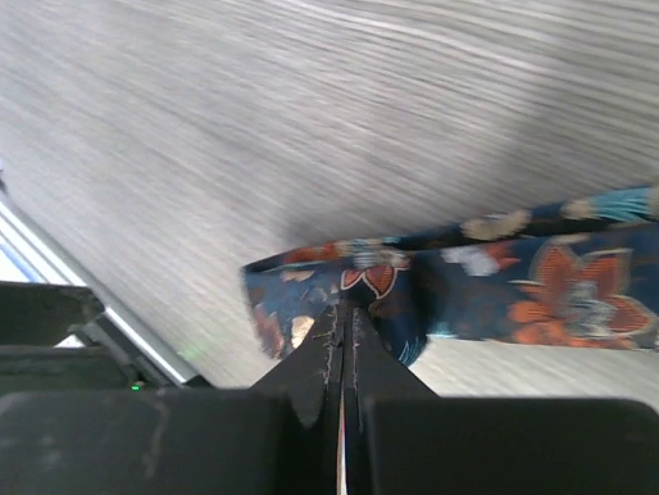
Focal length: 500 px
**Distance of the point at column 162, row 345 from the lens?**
345 mm.

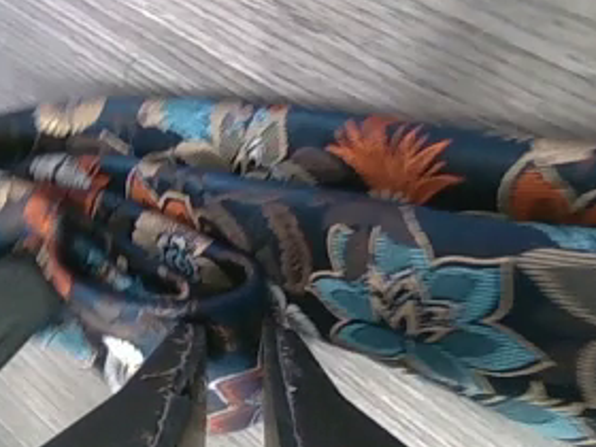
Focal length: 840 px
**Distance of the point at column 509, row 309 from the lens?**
111 mm.

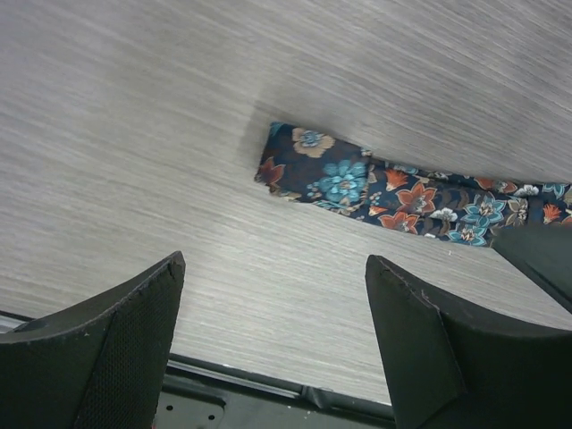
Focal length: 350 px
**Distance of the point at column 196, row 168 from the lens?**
272 mm.

